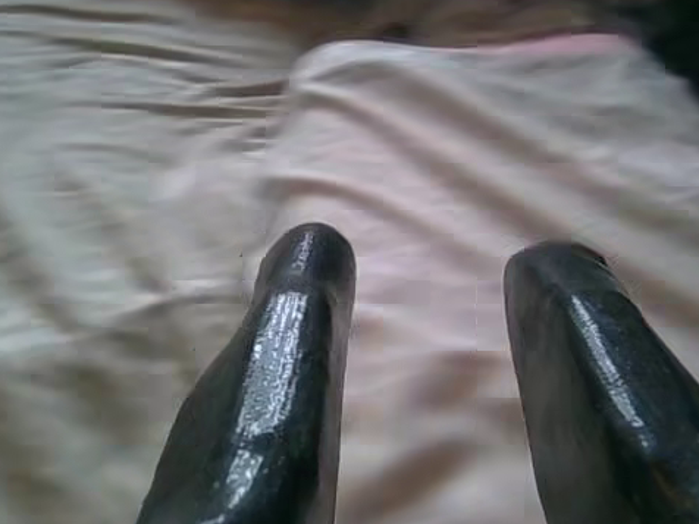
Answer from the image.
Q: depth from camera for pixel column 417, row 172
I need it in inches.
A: 15.4 in
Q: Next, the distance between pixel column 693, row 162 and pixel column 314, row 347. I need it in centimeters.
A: 41.6 cm
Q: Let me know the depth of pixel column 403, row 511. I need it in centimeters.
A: 22.4 cm
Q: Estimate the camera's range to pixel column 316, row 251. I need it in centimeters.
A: 9.1 cm
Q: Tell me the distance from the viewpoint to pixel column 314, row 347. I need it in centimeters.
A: 6.7 cm
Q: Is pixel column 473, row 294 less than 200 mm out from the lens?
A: Nope
